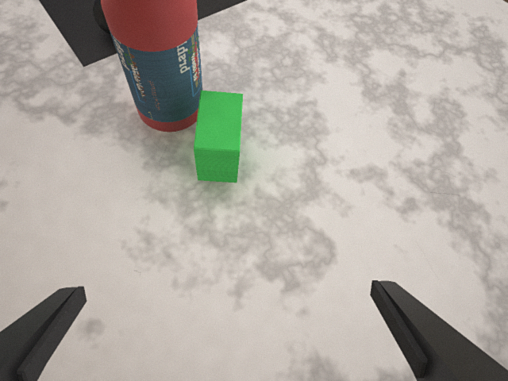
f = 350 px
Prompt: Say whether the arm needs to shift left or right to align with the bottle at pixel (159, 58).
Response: I'd say left.

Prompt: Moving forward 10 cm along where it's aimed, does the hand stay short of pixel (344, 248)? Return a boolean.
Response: true

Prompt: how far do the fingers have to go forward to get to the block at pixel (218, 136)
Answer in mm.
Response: 187 mm from the fingertips.

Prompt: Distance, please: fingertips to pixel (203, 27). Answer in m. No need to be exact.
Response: I estimate 0.36 m.

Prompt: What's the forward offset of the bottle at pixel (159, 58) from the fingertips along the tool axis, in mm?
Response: Close to 188 mm.

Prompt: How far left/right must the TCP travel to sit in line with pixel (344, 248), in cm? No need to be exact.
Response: That's 9 cm right.

